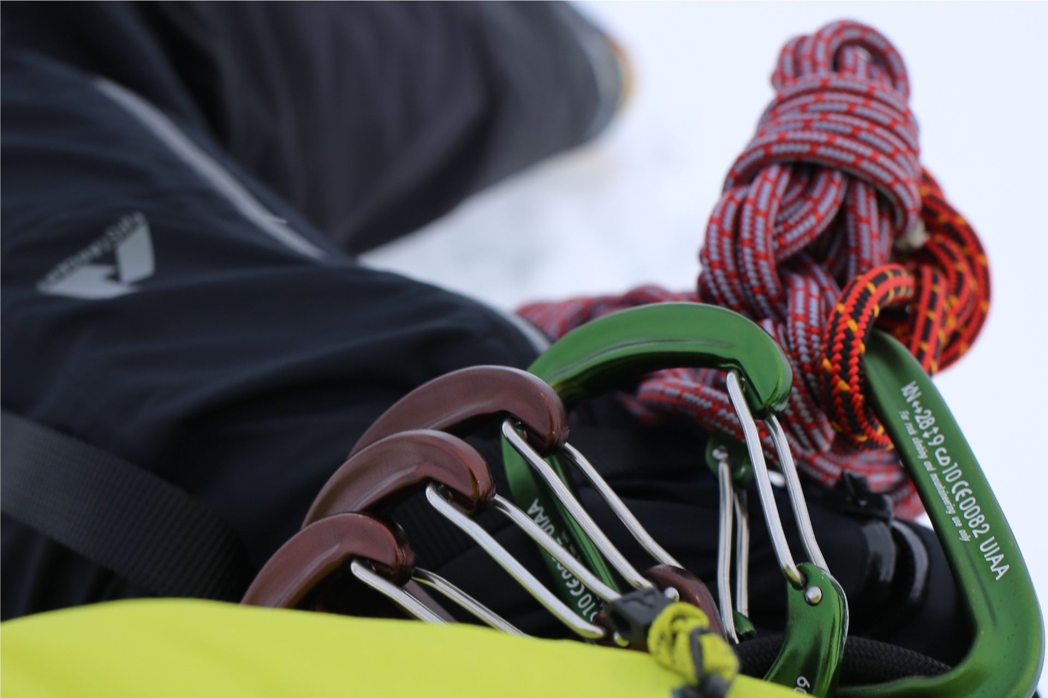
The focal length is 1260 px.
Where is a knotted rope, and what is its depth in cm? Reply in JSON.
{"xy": [825, 259], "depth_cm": 38.2}
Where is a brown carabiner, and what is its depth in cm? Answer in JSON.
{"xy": [477, 406], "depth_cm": 32.1}
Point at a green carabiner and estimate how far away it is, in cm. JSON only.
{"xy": [631, 359], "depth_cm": 33.1}
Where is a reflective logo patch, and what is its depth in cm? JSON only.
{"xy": [106, 275], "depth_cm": 43.3}
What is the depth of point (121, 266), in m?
0.435
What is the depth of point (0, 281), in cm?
44.0
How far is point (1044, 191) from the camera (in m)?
0.574
